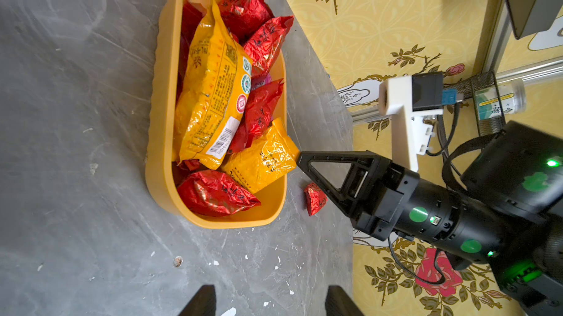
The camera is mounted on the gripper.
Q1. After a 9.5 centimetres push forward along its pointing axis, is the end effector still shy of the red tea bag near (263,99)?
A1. yep

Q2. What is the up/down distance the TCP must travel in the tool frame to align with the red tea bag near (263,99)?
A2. 6.1 centimetres up

